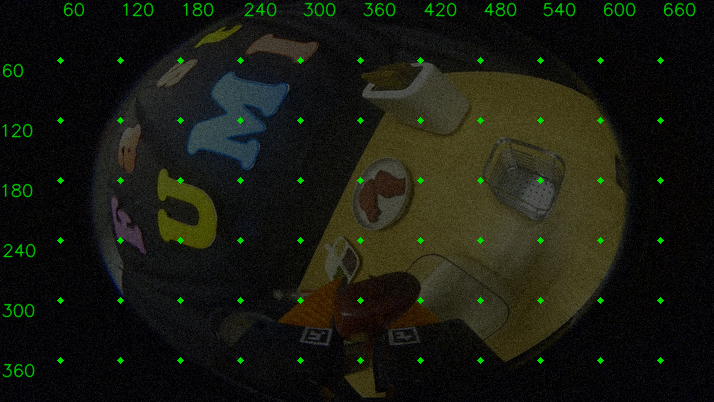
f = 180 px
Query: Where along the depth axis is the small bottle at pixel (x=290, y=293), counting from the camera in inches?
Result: 18.8 inches
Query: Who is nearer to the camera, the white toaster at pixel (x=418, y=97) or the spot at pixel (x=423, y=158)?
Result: the white toaster at pixel (x=418, y=97)
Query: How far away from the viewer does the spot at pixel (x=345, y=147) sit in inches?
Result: 25.5 inches
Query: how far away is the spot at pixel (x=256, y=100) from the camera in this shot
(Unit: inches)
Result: 17.3 inches
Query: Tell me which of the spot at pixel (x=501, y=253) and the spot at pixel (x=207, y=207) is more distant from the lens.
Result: the spot at pixel (x=207, y=207)
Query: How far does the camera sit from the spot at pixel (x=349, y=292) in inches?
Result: 2.7 inches
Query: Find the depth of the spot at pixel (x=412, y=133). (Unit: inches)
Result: 17.1 inches
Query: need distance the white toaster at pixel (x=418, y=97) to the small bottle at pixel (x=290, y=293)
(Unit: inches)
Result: 26.0 inches
